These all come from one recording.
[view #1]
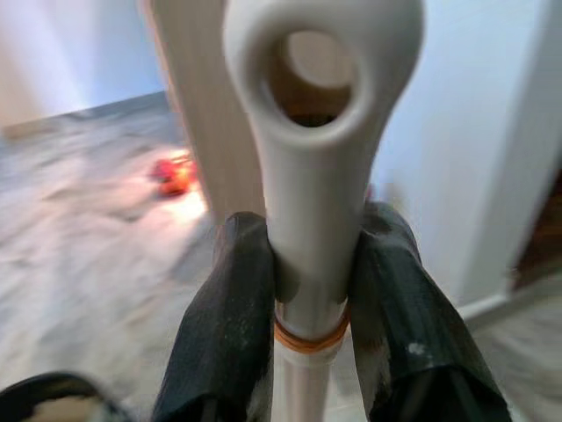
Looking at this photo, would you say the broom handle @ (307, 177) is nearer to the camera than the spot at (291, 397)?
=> yep
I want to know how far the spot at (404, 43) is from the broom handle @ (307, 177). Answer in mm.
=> The straight-line distance between the spot at (404, 43) and the broom handle @ (307, 177) is 29 mm.
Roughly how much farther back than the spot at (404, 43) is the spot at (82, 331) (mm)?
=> With the spot at (404, 43) set to zero depth, the spot at (82, 331) sits at 943 mm.
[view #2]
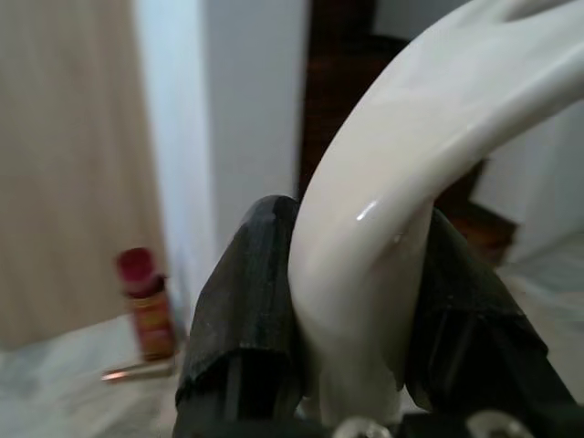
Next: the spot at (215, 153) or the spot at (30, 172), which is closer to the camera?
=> Of the two, the spot at (215, 153) and the spot at (30, 172), the one nearest the camera is the spot at (215, 153).
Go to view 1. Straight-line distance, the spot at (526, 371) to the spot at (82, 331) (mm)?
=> A straight line from the spot at (526, 371) to the spot at (82, 331) would be 1134 mm long.
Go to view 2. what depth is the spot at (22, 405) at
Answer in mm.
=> The distance between the lens and the spot at (22, 405) is 845 mm.
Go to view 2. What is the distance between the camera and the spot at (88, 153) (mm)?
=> The estimated depth of the spot at (88, 153) from the camera is 815 mm.
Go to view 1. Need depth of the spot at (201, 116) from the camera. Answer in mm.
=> The spot at (201, 116) is at a depth of 796 mm.
